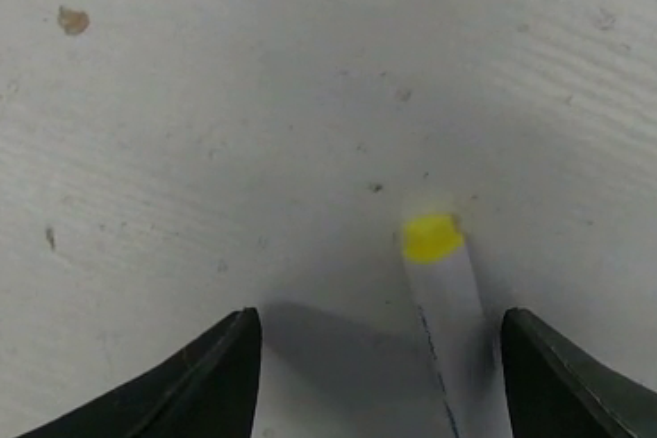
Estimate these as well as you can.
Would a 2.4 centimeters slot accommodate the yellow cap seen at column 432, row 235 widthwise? Yes.
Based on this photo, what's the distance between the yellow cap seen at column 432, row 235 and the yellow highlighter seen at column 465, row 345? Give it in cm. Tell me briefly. About 2.6 centimeters apart.
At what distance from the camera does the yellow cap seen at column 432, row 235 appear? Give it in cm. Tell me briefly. 14.8 centimeters, roughly.
